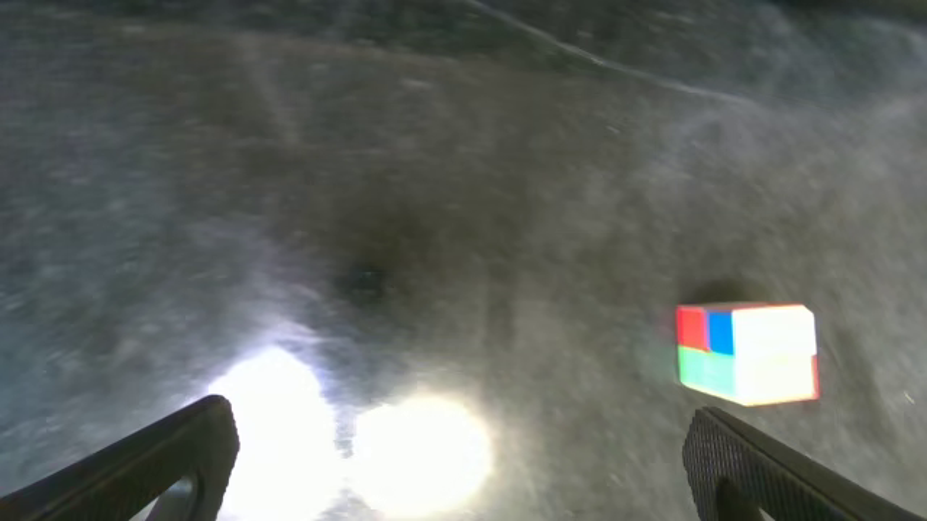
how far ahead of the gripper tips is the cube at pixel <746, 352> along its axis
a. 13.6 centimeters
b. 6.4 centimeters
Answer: a
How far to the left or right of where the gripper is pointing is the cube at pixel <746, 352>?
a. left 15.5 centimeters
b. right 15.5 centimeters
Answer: b
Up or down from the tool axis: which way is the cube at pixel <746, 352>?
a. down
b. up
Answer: a
